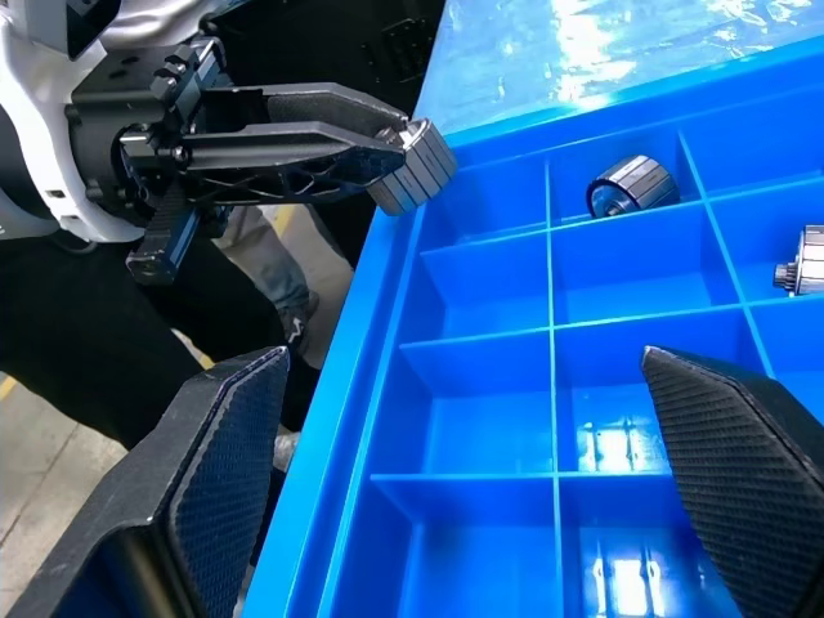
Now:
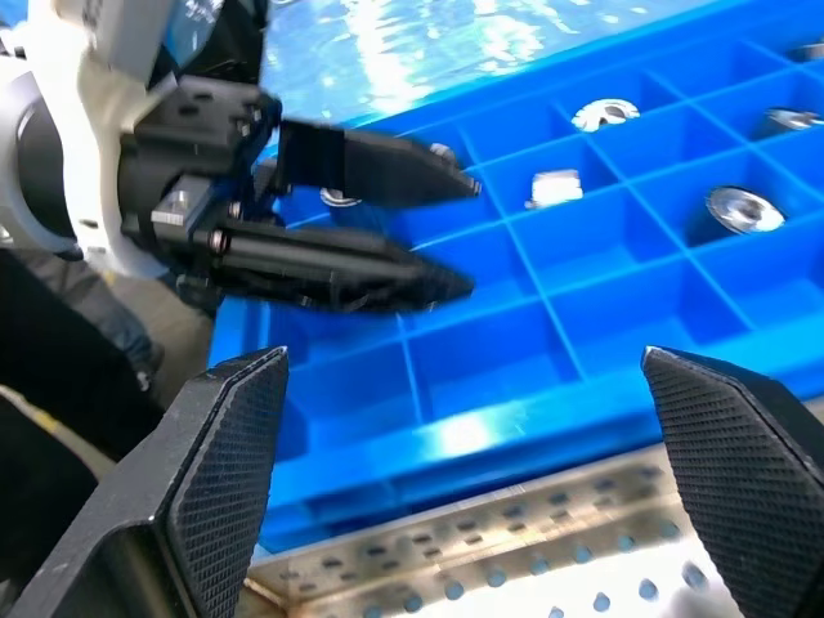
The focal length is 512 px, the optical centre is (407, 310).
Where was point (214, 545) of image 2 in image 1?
on the gripper
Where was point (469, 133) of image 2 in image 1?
[691, 140]
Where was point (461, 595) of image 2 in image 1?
out of view
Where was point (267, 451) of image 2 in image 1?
on the gripper
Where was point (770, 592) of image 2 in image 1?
on the gripper
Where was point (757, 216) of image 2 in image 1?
out of view
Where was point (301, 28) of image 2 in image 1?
out of view
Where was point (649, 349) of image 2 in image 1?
on the gripper
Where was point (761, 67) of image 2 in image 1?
out of view
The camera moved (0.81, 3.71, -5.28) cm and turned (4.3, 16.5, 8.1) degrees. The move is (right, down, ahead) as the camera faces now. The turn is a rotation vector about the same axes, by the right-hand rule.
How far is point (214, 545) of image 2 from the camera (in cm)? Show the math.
Same point in image 1: it moves with the camera, so can't triangulate
Estimated depth: about 6.7 cm
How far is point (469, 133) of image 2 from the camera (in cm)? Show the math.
Same point in image 1: (691, 140)
Lens distortion: small
Corrected for the turn = (691, 140) rotated by (-4.3, -16.5, -8.1) degrees = (497, 172)
Shift in y = 172 - 133 = 39 px
Pixels from centre = 172 - 310 = -138 px
Depth = (focal length * move down - pixels from centre * move ahead) / shift = (512 * 3.71 - (-138) * (-5.28)) / 39 = (1899.52 - 728.64) / 39 = 1170.88 / 39 = 30.0 cm
